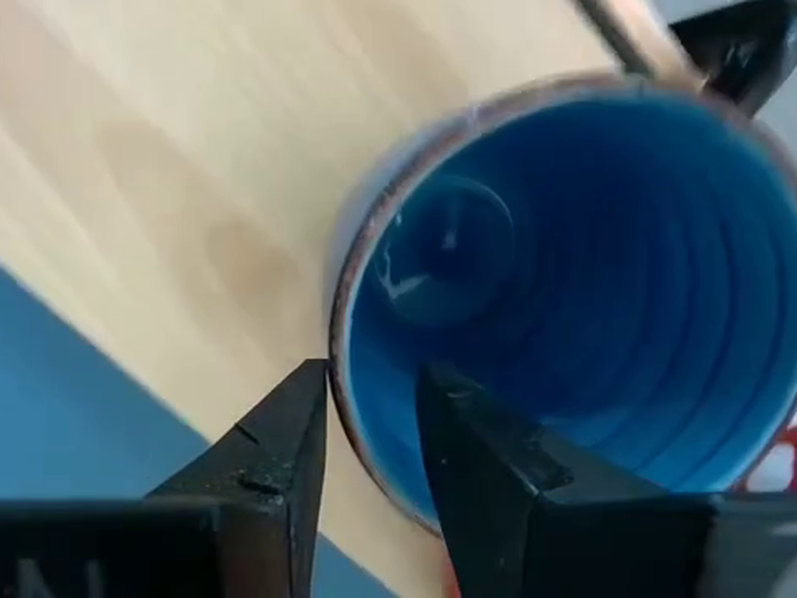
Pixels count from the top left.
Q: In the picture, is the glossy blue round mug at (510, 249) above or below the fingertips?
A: above
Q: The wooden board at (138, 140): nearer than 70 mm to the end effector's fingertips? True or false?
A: false
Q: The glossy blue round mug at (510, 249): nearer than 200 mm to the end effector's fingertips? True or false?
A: true
